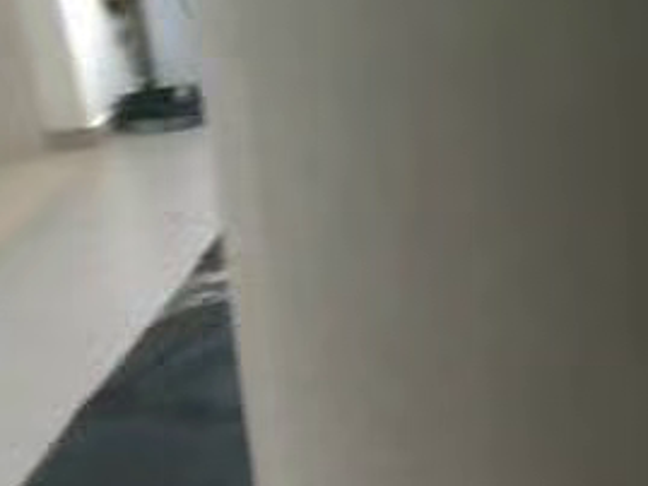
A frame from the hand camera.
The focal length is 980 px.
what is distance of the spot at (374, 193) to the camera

5 cm

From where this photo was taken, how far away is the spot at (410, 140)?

5 cm

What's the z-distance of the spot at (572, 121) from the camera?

4 cm

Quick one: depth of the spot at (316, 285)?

5 cm

